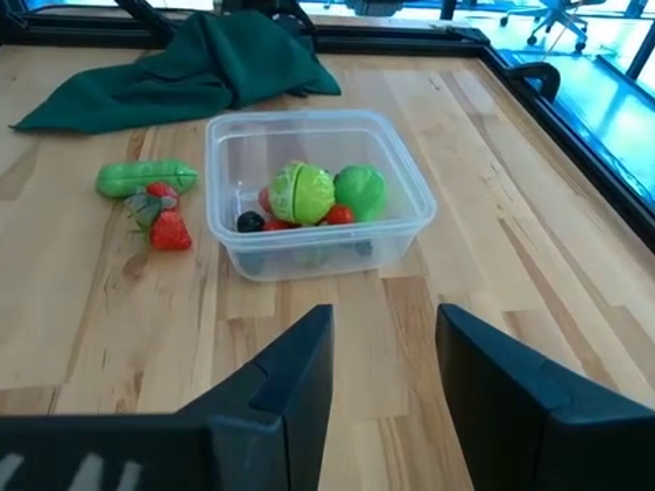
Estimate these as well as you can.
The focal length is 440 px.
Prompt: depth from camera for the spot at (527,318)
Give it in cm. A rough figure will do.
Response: 34

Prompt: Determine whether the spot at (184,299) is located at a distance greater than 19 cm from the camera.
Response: Yes

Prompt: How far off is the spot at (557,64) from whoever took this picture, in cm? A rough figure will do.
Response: 295

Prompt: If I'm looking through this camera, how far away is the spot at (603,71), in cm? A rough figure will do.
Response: 293

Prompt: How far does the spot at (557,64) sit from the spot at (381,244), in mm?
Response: 3280

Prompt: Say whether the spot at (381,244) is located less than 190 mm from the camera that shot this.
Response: No

